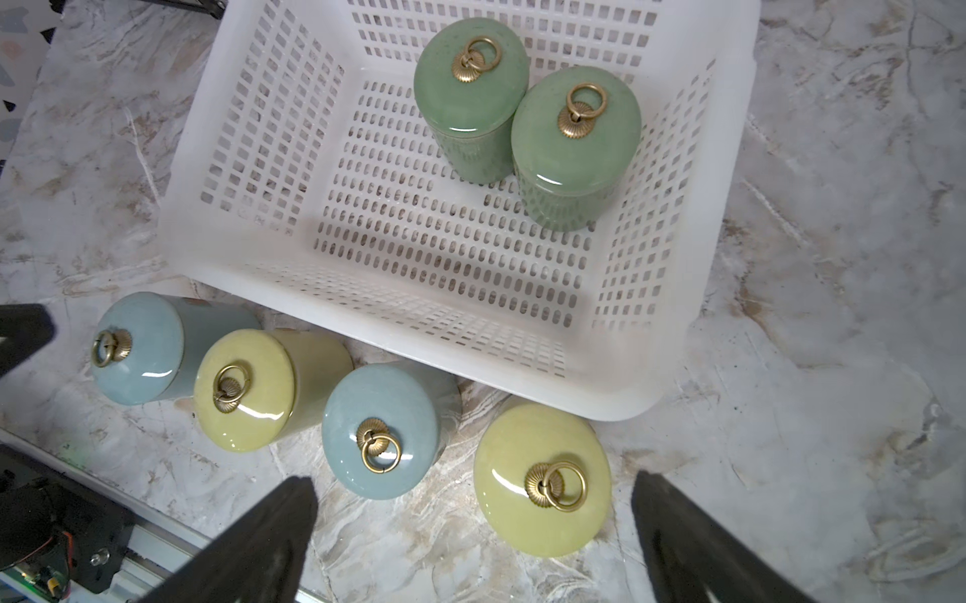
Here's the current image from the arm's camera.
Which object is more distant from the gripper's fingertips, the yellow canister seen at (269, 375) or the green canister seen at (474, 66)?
green canister
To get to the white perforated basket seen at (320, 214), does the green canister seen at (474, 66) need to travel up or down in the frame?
down
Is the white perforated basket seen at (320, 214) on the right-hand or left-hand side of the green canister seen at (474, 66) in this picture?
left
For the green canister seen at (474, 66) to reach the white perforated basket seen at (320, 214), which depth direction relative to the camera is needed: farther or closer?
farther
